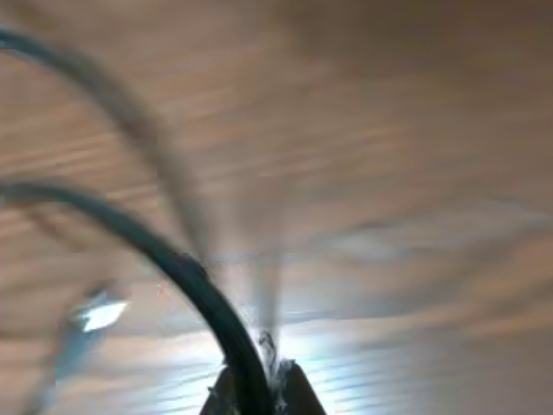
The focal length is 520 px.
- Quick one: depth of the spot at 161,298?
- 22.7 centimetres
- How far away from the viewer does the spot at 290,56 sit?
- 21.0 centimetres
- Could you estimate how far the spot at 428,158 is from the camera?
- 20.7 centimetres
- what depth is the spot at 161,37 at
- 21.6 centimetres
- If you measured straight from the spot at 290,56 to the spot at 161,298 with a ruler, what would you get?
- 11.7 centimetres
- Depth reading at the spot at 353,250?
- 21.4 centimetres
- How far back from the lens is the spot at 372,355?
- 21.7 centimetres
